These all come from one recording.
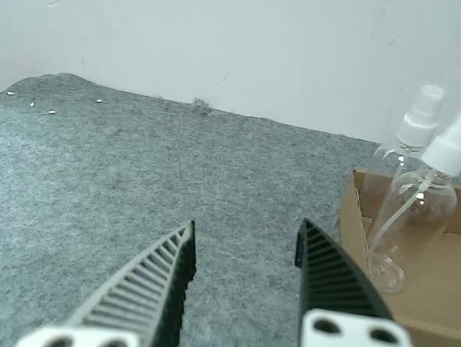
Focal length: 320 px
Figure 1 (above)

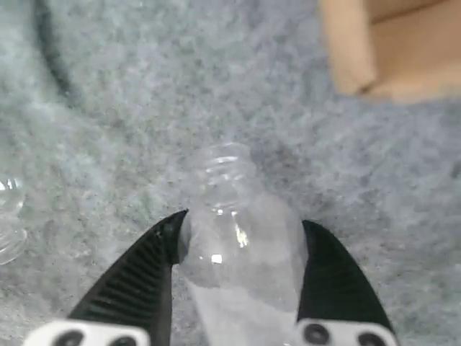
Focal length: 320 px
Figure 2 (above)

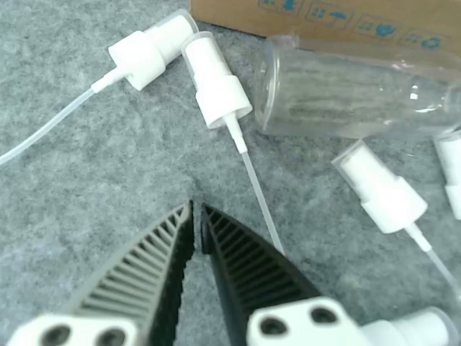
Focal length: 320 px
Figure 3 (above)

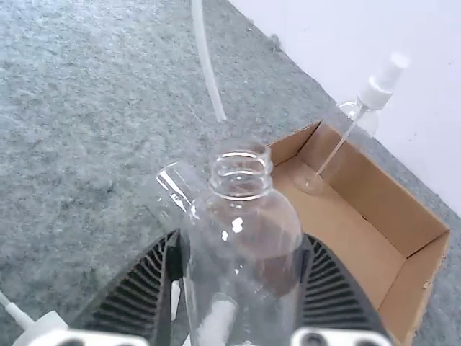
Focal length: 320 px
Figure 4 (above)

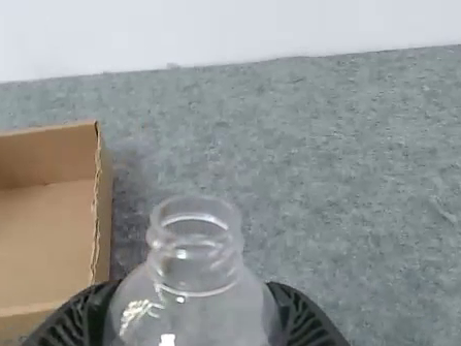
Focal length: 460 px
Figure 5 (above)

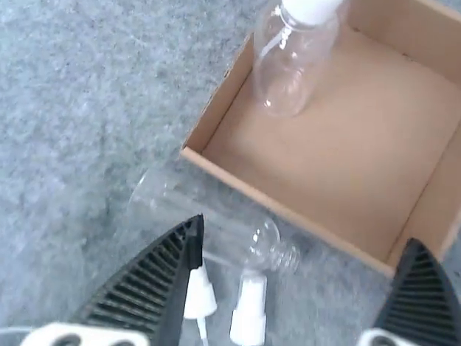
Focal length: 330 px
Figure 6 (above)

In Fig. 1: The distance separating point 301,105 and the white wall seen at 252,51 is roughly 12.2 centimetres.
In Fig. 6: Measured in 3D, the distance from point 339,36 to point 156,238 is 21.5 centimetres.
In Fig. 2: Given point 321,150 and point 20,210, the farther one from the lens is point 20,210.
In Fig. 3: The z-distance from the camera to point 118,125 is 16.2 centimetres.
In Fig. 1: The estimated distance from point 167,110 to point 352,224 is 37.9 centimetres.
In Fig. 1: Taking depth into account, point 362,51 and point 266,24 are 15.1 centimetres apart.
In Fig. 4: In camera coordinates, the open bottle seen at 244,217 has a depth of 11.0 centimetres.
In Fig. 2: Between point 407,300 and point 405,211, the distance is 4.1 centimetres.
